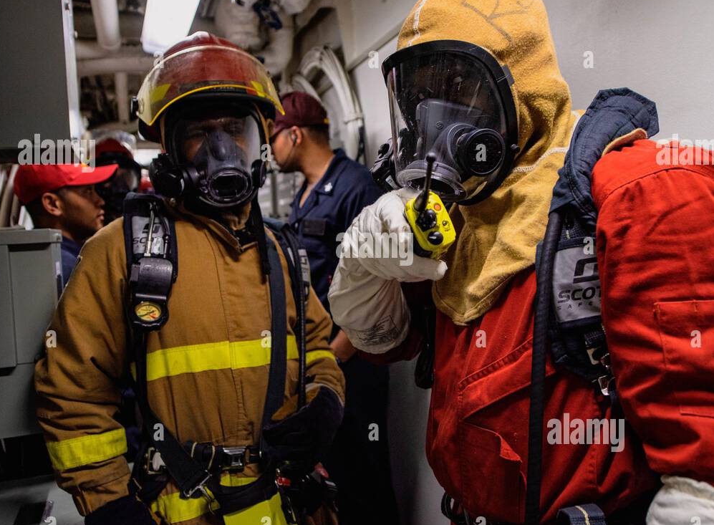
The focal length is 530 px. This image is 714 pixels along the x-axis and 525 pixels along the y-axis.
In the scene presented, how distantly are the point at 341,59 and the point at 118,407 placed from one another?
10.4ft

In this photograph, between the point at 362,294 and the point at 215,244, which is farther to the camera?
the point at 215,244

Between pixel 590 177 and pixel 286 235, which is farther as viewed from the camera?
pixel 286 235

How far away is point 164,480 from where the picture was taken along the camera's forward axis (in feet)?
5.34

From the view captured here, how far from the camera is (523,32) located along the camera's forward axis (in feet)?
4.23

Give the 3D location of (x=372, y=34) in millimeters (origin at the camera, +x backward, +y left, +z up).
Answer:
(-3384, -102, 1424)

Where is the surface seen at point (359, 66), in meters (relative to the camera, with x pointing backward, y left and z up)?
(-3.69, -0.02, 1.34)

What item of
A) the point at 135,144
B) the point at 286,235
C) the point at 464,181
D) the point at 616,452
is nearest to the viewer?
the point at 616,452

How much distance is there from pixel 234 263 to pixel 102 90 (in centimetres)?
582

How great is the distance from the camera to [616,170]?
3.28 ft

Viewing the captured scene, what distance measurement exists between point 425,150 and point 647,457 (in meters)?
0.81

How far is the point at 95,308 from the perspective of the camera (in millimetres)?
1634

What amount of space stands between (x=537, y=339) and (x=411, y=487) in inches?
89.4

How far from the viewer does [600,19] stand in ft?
5.63

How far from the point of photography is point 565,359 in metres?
1.05

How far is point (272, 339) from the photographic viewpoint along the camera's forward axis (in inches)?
69.3

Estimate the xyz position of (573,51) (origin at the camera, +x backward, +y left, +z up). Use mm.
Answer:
(-1850, -752, 730)

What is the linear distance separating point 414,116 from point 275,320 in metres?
0.82

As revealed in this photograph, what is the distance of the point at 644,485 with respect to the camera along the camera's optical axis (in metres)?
1.01

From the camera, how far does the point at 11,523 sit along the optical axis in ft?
6.07

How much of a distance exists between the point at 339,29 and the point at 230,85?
2.26 m

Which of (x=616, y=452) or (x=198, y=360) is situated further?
(x=198, y=360)

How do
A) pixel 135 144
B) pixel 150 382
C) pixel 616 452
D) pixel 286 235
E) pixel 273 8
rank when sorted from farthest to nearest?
pixel 135 144, pixel 273 8, pixel 286 235, pixel 150 382, pixel 616 452
